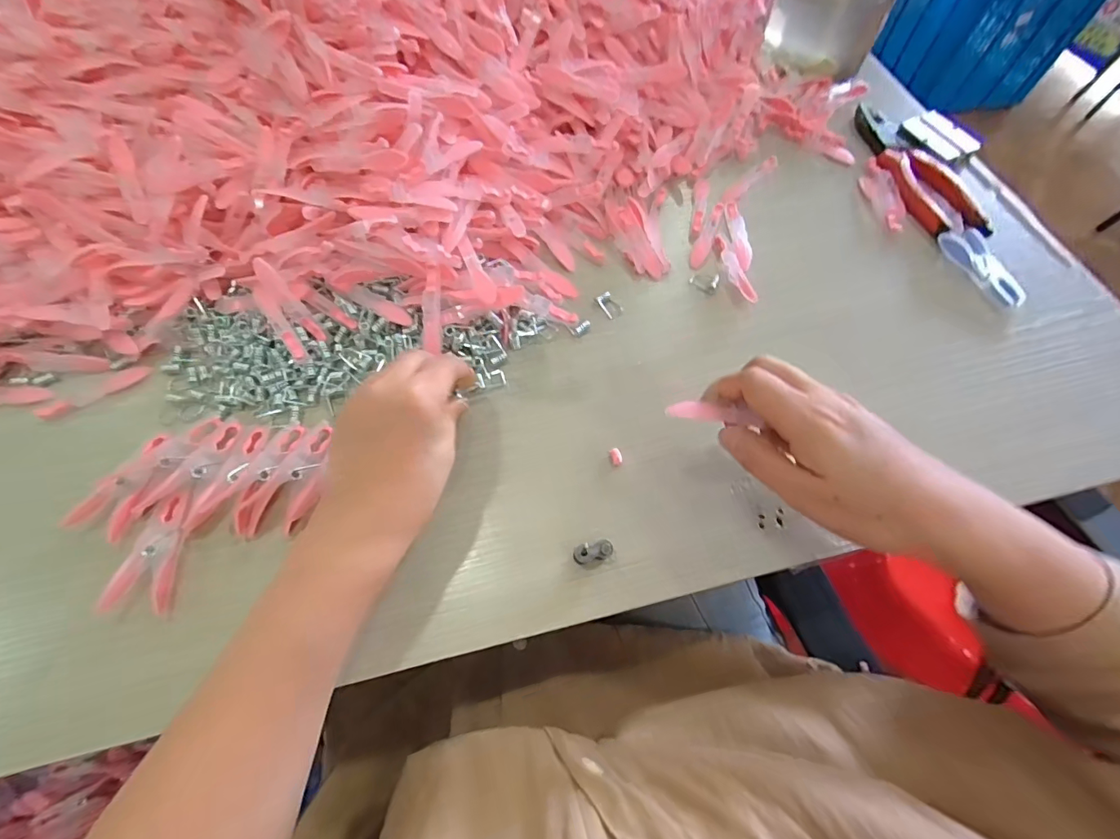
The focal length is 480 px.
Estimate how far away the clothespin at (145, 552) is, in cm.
30.1
